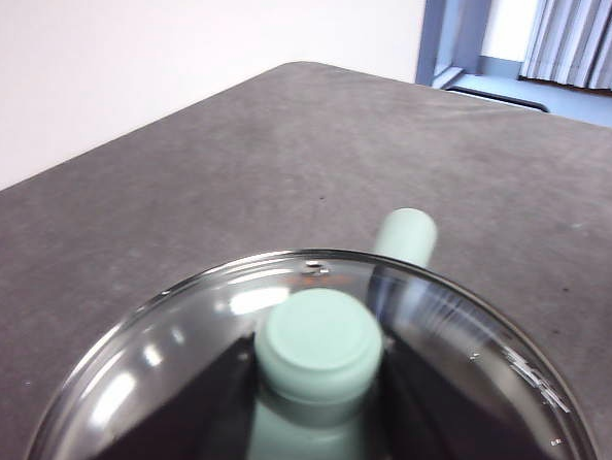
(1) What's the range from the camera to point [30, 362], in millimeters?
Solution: The depth is 329 mm.
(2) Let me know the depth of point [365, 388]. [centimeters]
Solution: Its depth is about 10.3 cm.
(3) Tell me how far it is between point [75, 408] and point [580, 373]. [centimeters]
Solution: Just about 31.9 cm.
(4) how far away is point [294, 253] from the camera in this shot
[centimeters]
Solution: 18.4 cm from the camera.
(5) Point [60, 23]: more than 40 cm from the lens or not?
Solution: yes
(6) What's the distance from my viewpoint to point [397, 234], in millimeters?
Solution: Roughly 243 mm from the viewpoint.
